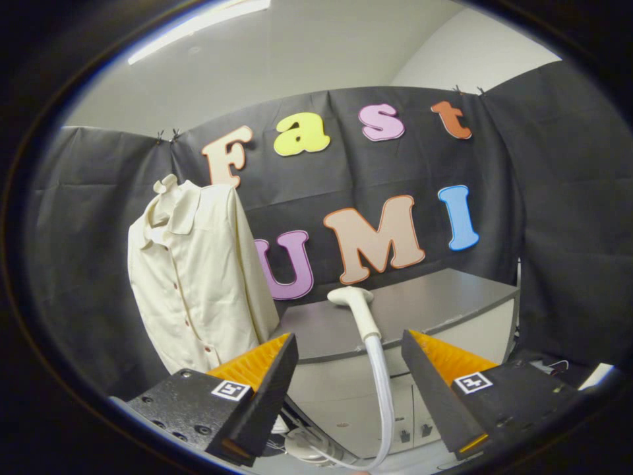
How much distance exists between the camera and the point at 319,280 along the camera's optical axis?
78.0cm

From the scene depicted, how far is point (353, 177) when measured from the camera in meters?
0.755

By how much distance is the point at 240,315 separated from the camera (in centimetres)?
39.2

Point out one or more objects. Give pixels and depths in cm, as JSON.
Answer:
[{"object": "cream button-up shirt", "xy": [198, 271], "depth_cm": 40.3}, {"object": "grey table", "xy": [445, 300], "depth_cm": 37.7}]

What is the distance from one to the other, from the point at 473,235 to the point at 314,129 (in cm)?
81.5

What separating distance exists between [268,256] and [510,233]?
3.324 ft

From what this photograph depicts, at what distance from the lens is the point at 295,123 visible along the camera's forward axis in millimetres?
794

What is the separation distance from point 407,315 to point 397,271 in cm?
39.1

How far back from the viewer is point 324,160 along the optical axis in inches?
30.35

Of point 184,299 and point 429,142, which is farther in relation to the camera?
point 429,142

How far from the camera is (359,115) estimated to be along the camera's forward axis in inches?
29.33

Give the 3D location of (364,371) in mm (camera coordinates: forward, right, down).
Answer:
(294, 73, 268)

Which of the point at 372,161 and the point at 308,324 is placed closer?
the point at 308,324

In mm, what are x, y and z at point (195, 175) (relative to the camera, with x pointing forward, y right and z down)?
(864, -600, -341)

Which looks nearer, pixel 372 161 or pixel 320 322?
pixel 320 322

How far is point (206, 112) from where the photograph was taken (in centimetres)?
88.3

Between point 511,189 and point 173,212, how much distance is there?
1170 millimetres

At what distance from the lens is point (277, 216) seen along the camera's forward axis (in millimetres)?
795
